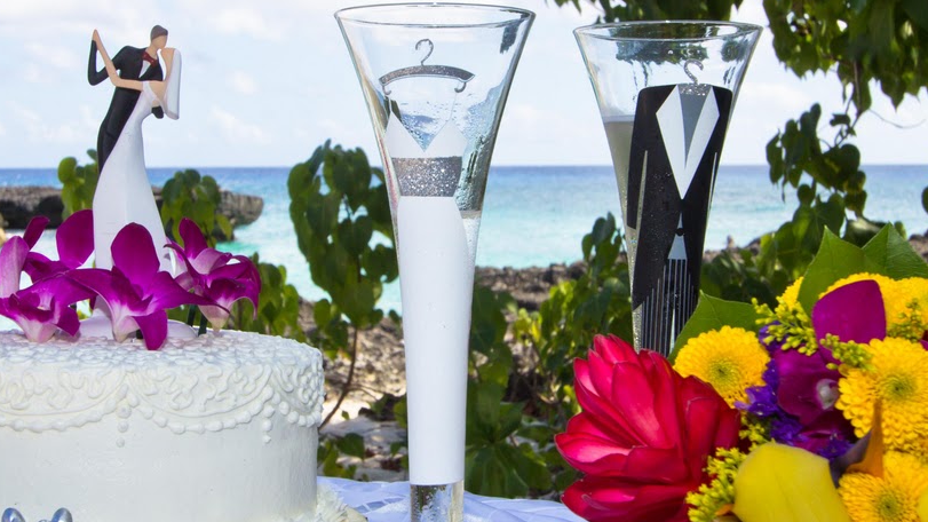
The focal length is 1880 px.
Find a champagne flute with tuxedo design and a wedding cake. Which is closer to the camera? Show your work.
Champagne flute with tuxedo design: at (665, 152), depth ≈ 73.4 cm
Wedding cake: at (121, 374), depth ≈ 81.0 cm
Comparison: 73.4 < 81.0
Closer to the camera: champagne flute with tuxedo design
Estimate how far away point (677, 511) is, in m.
0.577
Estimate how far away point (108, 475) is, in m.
0.818
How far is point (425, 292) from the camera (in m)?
0.648
